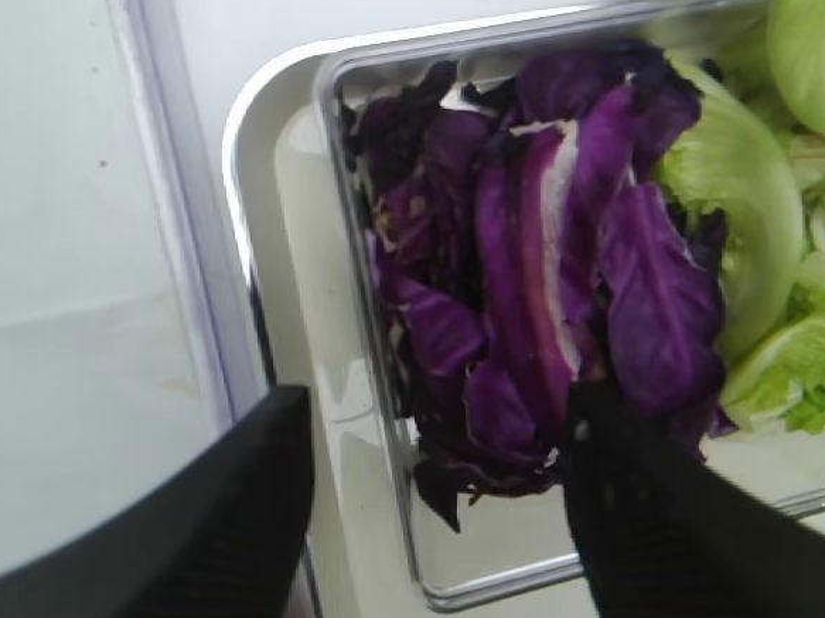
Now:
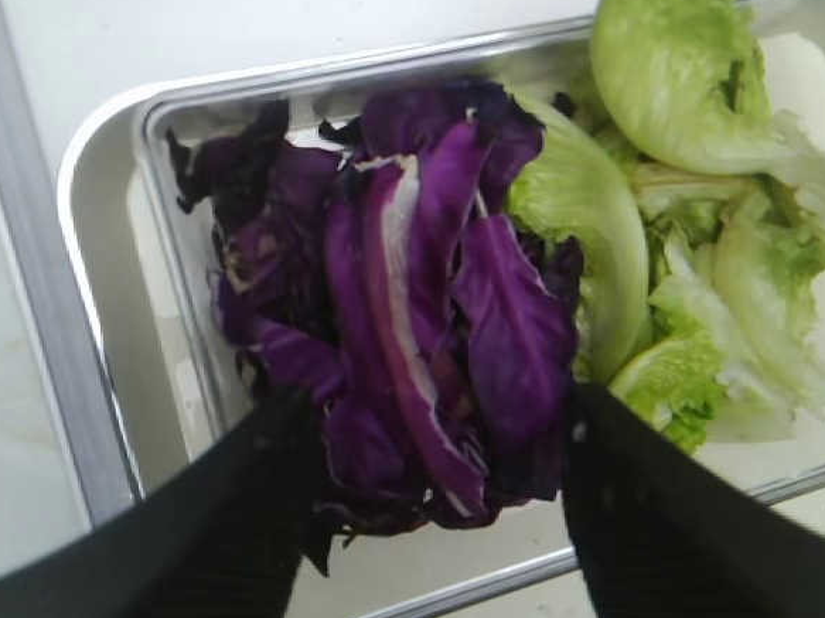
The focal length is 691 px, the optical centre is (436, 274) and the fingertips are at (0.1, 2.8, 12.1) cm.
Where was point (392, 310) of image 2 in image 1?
[545, 275]
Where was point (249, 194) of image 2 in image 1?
[405, 156]
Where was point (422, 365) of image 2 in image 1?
[567, 332]
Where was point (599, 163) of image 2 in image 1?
[754, 133]
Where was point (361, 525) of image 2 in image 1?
[489, 485]
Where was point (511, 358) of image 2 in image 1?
[652, 329]
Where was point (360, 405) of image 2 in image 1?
[499, 368]
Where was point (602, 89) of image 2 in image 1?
[773, 57]
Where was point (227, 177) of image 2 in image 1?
[385, 138]
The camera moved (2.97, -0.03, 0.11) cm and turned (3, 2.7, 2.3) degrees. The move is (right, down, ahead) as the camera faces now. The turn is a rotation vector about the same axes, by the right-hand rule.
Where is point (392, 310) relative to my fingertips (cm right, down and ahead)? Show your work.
In image 1: (545, 275)
Lens distortion: small
With the camera's turn undone = (545, 275) rotated by (-3, -2.7, -2.3) degrees = (513, 307)
Parallax in x = 513 − 392 = 121 px
Pixels from centre = 513 − 436 = 77 px
Depth = (focal length × move right − pixels from centre × move ahead) / parallax = (691 × 2.97 − 77 × 0.11) / 121 = (2052.27 − 8.47) / 121 = 2043.8 / 121 = 16.9 cm
Right of the camera = (x − centre x) × depth / focal length = (392 − 436) × 16.9 / 691 = -1.1 cm
Down from the camera = (y − centre y) × depth / focal length = (310 − 274) × 16.9 / 691 = 0.9 cm
From the fingertips = (right, down, depth) − fingertips = (-1.1, 0.9, 16.9) − (0.1, 2.8, 12.1) = (-1.2, -1.9, 4.8) cm
Would closing now pinch that exact spot? no
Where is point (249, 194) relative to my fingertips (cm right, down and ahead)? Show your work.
In image 1: (405, 156)
Lens distortion: small
With the camera's turn undone = (405, 156) rotated by (-3, -2.7, -2.3) degrees = (369, 195)
Parallax in x = 369 − 249 = 120 px
Pixels from centre = 369 − 436 = -67 px
Depth = (focal length × move right − pixels from centre × move ahead) / parallax = (691 × 2.97 − (-67) × 0.11) / 120 = (2052.27 − (-7.37)) / 120 = 2059.64 / 120 = 17.2 cm
Right of the camera = (x − centre x) × depth / focal length = (249 − 436) × 17.2 / 691 = -4.7 cm
Down from the camera = (y − centre y) × depth / focal length = (194 − 274) × 17.2 / 691 = -2.0 cm
From the fingertips = (right, down, depth) − fingertips = (-4.7, -2.0, 17.2) − (0.1, 2.8, 12.1) = (-4.8, -4.8, 5.1) cm
Would closing now pinch that exact spot? no
